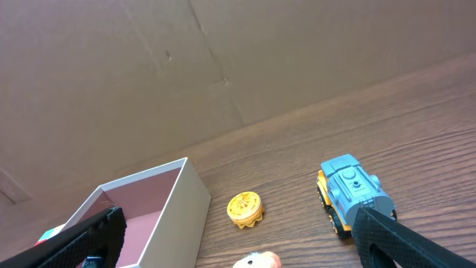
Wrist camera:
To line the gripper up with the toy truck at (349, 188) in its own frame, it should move 11.2 centimetres right and 7.8 centimetres down.
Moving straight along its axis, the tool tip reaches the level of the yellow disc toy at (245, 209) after 19.3 centimetres.
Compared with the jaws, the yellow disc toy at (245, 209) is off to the right.
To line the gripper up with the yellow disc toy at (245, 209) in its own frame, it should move 1.3 centimetres right and 16.8 centimetres down.
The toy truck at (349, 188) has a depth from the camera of 23.8 centimetres.
